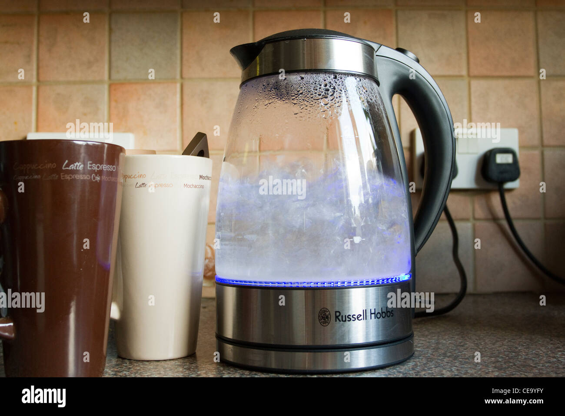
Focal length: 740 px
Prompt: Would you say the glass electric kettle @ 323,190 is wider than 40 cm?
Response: nope

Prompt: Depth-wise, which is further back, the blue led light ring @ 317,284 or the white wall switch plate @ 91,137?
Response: the white wall switch plate

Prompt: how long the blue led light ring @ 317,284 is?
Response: about 15 cm

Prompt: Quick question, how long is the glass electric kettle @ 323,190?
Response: about 26 cm

